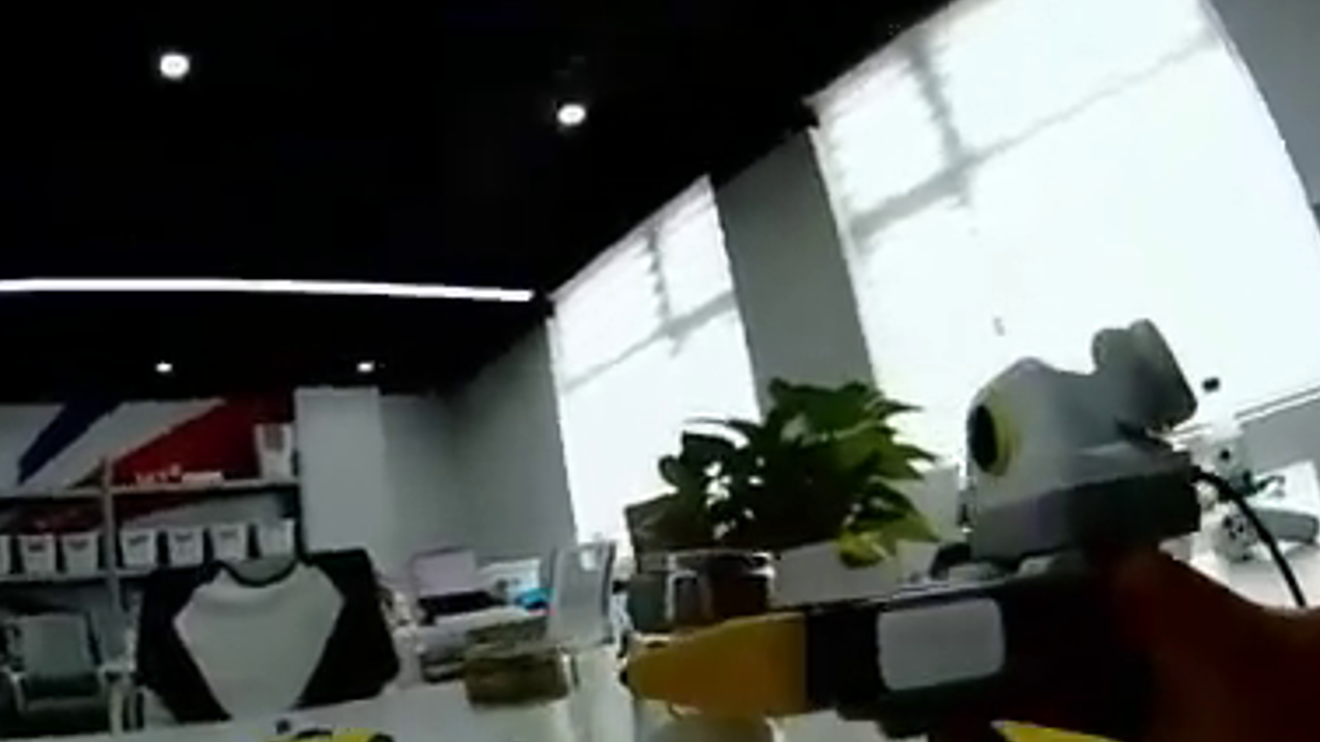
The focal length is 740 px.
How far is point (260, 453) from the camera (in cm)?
446.8
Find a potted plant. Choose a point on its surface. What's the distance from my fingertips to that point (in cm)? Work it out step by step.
Where the fingertips would meet: at (678, 699), depth ≈ 12.4 cm
Potted plant: at (803, 481), depth ≈ 98.9 cm
Forward = object depth - fingertip depth = 98.9 - 12.4 = 86.5 cm
Right of the fingertips ≈ 15.2 cm
Down from the fingertips ≈ 3.8 cm
Total distance = sqrt(forward^2 + right^2 + down^2) = sqrt(86.5^2 + 15.2^2 + 3.8^2) = 87.9 cm
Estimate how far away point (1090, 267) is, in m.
2.17
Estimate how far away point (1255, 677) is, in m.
0.16
